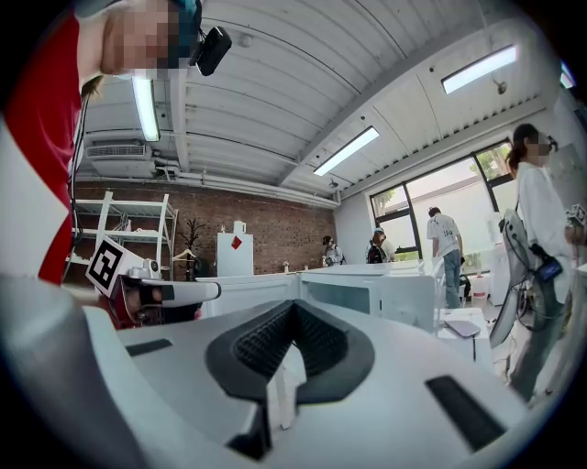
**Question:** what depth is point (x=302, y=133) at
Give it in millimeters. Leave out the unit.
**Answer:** 1744

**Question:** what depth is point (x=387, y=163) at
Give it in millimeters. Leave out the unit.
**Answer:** 2362

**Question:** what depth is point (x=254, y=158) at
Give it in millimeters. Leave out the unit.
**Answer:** 2218

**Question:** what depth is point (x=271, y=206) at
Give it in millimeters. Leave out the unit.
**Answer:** 2925

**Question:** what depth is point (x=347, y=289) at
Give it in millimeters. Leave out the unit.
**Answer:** 575

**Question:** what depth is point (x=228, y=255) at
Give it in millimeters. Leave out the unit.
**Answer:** 1759

